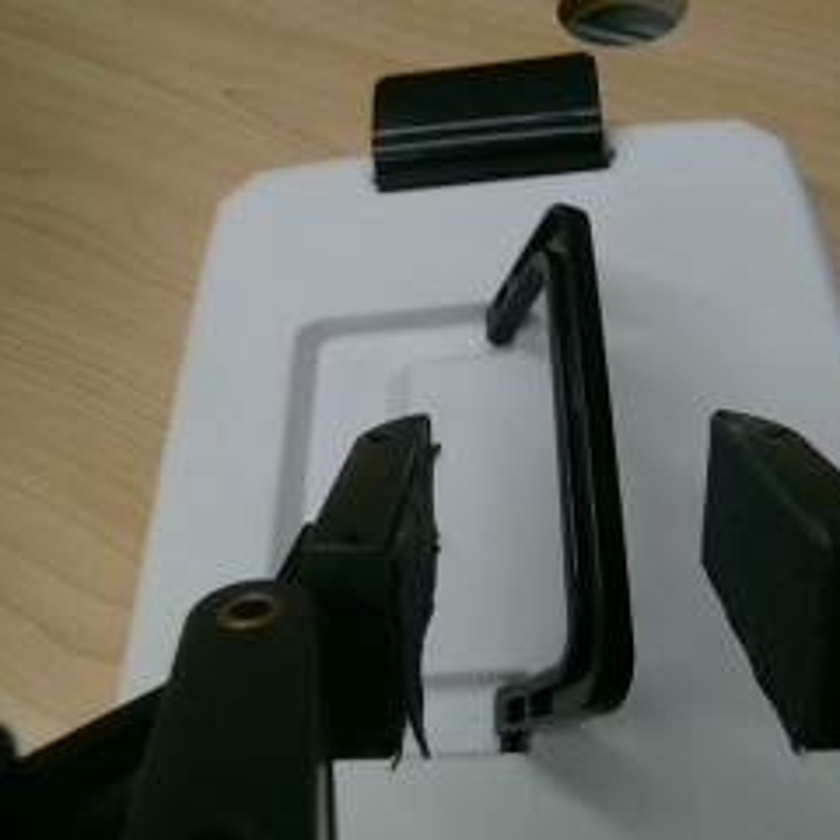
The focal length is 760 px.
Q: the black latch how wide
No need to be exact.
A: ~3 cm.
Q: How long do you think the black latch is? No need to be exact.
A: ~6 cm.
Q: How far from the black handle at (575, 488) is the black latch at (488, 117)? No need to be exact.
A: ~13 cm.
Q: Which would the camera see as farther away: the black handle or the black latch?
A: The black latch.
